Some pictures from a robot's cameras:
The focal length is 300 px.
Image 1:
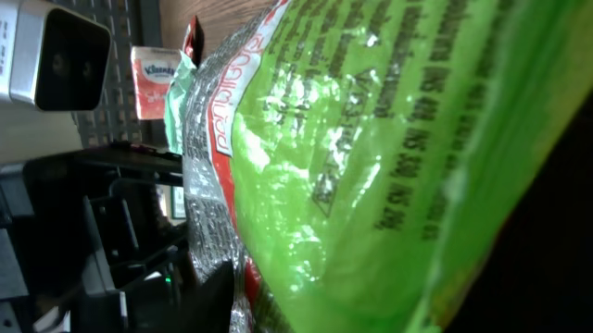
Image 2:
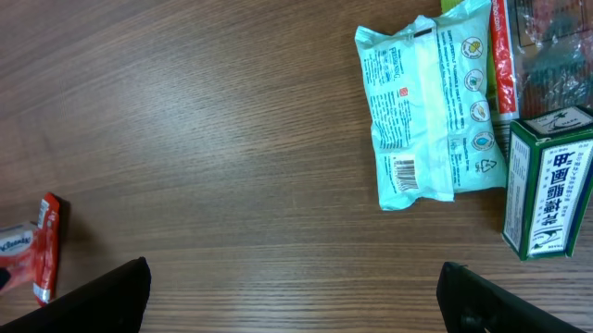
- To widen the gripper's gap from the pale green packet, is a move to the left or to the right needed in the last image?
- left
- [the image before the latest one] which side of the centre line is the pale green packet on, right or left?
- right
